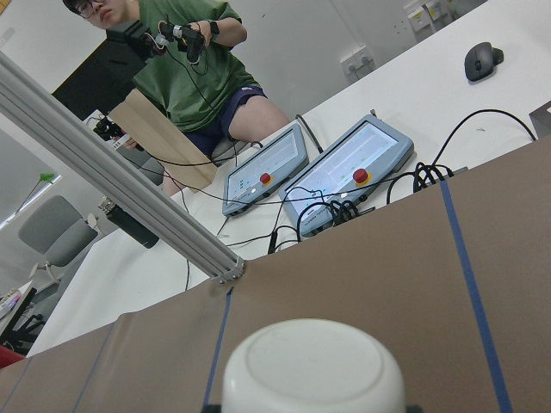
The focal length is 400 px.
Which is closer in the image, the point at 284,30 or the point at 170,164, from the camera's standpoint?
the point at 170,164

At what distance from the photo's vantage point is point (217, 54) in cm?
159.4

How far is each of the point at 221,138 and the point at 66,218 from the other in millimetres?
1870

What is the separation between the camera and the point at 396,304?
19.08 inches

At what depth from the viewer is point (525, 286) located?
1.318ft

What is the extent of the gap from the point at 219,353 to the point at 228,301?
0.320 ft

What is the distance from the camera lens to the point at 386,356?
14.9cm

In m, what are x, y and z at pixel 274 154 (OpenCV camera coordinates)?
(-0.007, -0.149, 1.169)

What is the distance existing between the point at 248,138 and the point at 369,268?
42.20 inches

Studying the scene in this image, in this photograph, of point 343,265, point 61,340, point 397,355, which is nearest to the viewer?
point 397,355

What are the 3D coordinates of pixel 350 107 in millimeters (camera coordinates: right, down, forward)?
(207, -271, 1110)

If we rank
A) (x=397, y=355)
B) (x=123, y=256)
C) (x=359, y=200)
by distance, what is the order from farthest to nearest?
1. (x=123, y=256)
2. (x=359, y=200)
3. (x=397, y=355)

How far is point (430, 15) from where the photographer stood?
213.8cm

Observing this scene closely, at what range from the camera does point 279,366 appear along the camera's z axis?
141 mm

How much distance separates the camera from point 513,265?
0.424 metres

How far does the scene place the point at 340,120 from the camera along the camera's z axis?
1107mm

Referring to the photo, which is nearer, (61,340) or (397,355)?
(397,355)

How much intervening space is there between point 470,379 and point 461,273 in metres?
0.122

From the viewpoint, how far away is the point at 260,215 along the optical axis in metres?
1.048

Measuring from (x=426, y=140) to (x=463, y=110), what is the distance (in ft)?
0.301

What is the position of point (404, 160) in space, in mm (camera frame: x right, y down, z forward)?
(256, -90, 799)

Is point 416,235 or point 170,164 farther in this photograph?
point 170,164

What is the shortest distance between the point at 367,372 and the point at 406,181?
0.673m
